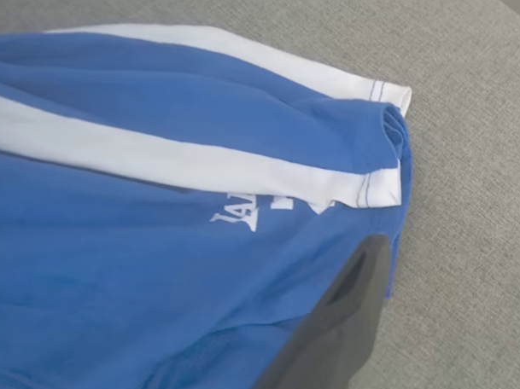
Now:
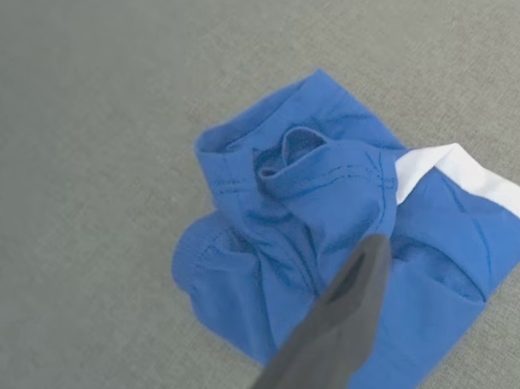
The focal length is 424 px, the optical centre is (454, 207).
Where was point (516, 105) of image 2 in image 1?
[460, 243]
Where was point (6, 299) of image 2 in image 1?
out of view
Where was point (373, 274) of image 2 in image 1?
on the gripper
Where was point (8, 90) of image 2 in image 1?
out of view
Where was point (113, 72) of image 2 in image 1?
out of view
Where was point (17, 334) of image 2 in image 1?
out of view
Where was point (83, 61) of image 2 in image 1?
out of view
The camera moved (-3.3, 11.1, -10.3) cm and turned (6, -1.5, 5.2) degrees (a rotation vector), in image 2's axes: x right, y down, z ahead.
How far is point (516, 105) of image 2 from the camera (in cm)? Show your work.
Match in image 1: (460, 243)
Lens distortion: small
Without the rotation = (460, 243) rotated by (-6, 1.5, -5.2) degrees = (477, 287)
Disparity in y = 287 - 105 = 182 px
Pixels from centre = 287 - 207 = 80 px
Depth = (focal length * move down - pixels from centre * move ahead) / disparity = (424 * 11.1 - 80 * (-10.3)) / 182 = (4706.4 - (-824)) / 182 = 5530.4 / 182 = 30.4 cm
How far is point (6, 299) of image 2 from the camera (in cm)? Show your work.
Match in image 1: out of view, so can't triangulate
Depth ~ 23.6 cm
